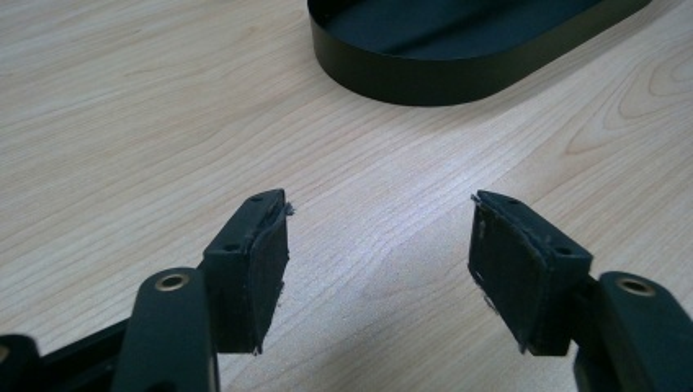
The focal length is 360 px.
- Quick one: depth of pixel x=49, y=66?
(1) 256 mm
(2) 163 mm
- 1
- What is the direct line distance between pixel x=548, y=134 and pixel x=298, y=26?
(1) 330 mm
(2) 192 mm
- 2
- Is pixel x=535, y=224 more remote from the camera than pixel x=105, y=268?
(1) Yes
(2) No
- 2
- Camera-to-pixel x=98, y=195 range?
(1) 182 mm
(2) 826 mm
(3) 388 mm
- 1
